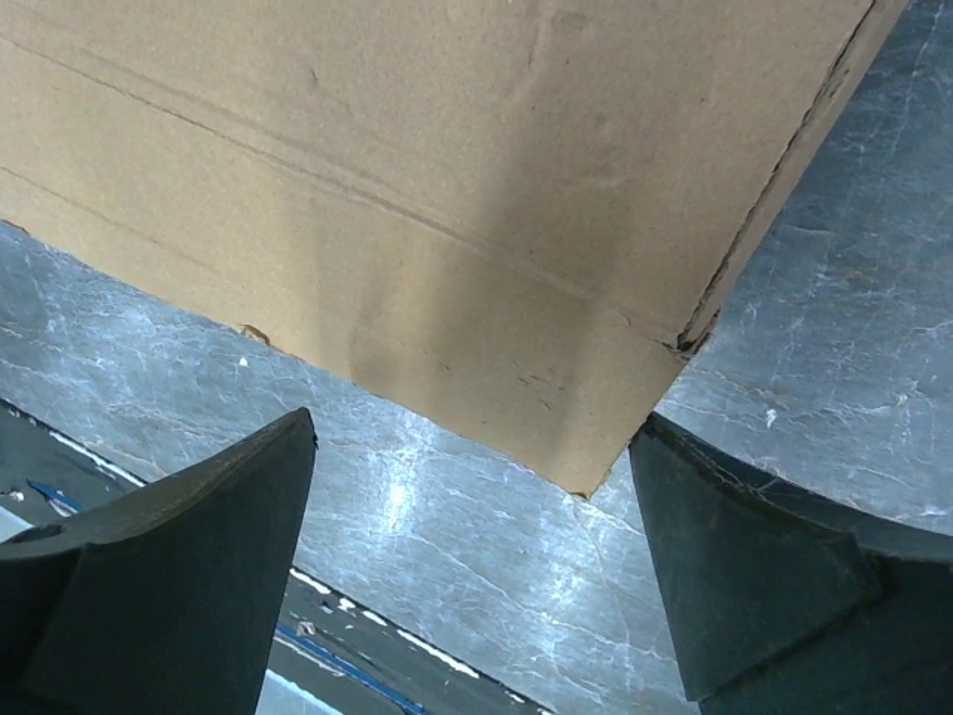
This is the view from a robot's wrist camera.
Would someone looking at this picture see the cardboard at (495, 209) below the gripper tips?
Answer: no
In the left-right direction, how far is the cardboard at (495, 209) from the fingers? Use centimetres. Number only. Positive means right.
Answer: 0.5
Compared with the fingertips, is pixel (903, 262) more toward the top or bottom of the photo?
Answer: top
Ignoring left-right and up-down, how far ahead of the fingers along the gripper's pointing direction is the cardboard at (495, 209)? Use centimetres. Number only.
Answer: 0.7
